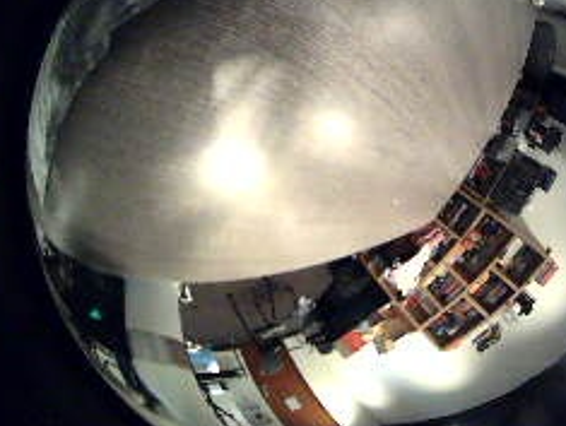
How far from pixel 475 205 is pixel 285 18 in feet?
7.26

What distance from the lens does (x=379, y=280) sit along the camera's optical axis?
6.648 ft

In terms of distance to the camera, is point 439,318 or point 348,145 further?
point 439,318

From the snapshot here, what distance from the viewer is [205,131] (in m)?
0.10

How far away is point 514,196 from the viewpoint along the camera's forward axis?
744mm

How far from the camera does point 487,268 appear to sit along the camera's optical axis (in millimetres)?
930

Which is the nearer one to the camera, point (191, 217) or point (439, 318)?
point (191, 217)

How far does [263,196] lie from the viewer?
0.15 m

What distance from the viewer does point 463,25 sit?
0.158 ft

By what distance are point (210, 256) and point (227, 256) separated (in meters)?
0.02

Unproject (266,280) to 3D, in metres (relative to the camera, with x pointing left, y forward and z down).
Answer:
(0.182, 1.801, 0.639)

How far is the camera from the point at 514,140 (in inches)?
26.25

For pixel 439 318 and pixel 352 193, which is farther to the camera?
pixel 439 318

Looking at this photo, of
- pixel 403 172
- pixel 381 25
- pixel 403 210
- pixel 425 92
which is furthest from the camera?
pixel 403 210

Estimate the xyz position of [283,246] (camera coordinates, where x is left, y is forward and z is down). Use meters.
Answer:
(0.001, 0.201, 0.035)

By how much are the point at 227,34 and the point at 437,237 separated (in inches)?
58.77

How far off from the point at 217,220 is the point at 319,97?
11.9 cm

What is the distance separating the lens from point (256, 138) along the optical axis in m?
0.11

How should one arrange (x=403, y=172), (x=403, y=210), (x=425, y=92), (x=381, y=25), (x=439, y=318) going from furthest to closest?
(x=439, y=318)
(x=403, y=210)
(x=403, y=172)
(x=425, y=92)
(x=381, y=25)

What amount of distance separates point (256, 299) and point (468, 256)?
2.25 metres

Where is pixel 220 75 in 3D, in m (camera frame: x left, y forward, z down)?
(0.040, 0.081, -0.068)

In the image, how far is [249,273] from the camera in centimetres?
21.7

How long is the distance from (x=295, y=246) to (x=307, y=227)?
0.100ft
